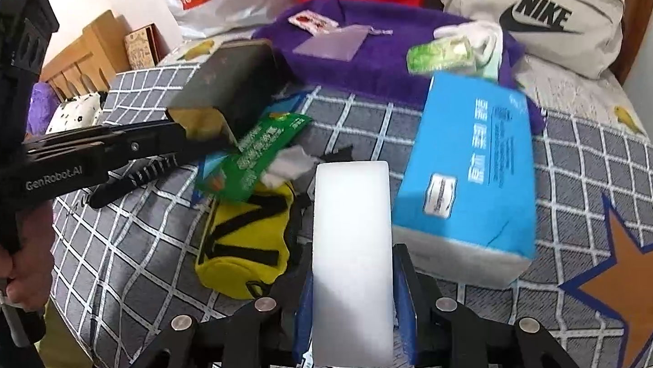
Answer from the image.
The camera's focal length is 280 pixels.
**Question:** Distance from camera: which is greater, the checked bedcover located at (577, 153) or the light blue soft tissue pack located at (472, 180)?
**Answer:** The checked bedcover is deeper.

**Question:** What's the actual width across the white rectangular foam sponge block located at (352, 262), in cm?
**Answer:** Maybe 2.7 centimetres.

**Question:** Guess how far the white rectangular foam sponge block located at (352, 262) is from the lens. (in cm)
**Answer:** Close to 9.2 centimetres.

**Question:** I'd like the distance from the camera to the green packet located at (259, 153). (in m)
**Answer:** The green packet located at (259, 153) sits about 0.221 metres away.

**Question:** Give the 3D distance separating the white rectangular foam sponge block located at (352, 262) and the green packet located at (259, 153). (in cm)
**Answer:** About 15.9 centimetres.

